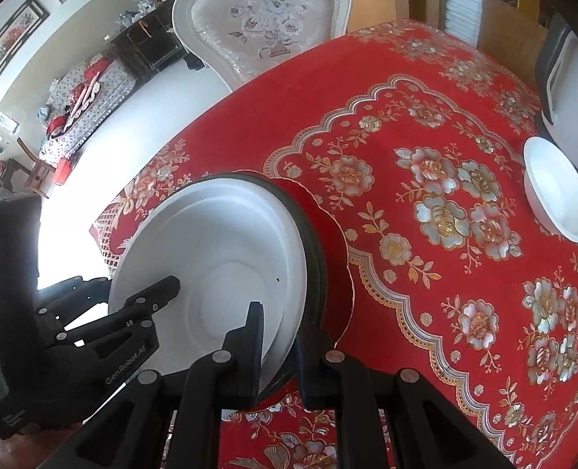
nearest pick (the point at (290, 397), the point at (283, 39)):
the point at (290, 397)
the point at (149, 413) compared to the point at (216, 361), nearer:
the point at (149, 413)
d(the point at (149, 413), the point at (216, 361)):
3 cm
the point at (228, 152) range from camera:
30 cm
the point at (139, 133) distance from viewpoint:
172 cm
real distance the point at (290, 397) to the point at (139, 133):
226 cm
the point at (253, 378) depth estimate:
7 cm
